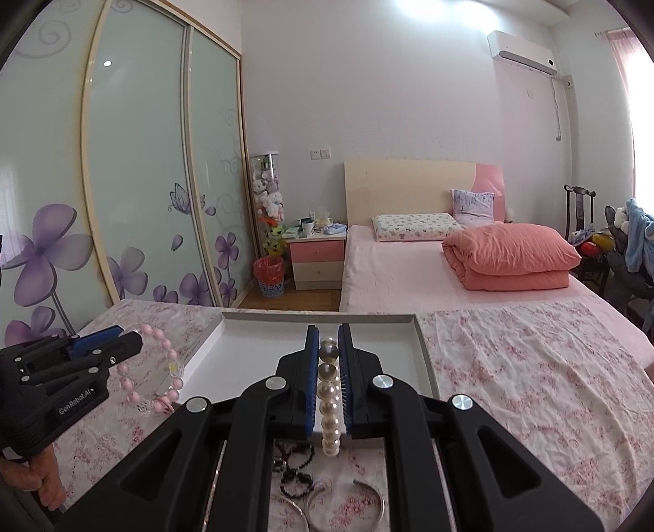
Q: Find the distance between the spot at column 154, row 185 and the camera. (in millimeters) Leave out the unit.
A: 1095
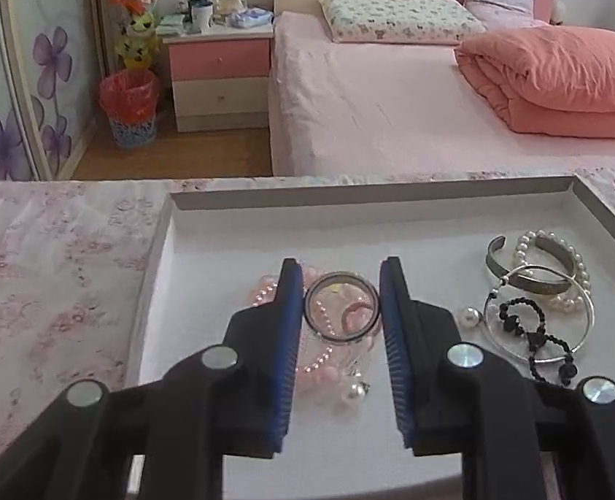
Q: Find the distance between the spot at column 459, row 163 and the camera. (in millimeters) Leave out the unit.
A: 972
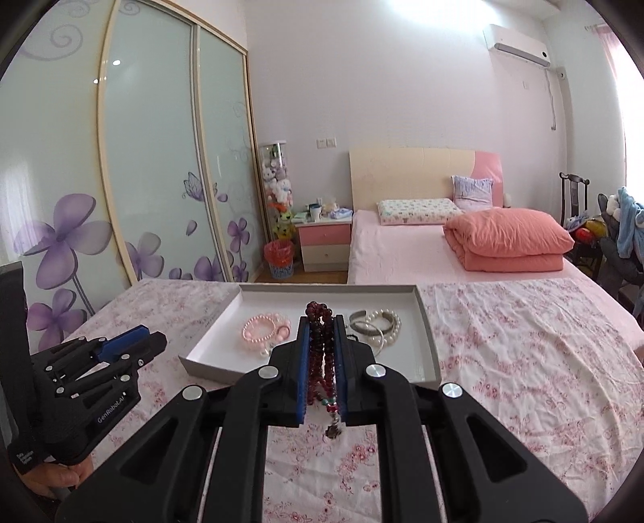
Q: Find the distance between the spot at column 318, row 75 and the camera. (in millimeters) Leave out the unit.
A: 1815
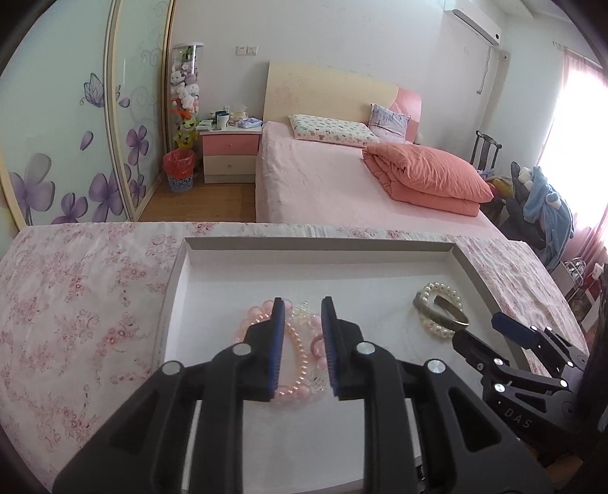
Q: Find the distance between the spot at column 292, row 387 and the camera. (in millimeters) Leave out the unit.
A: 136
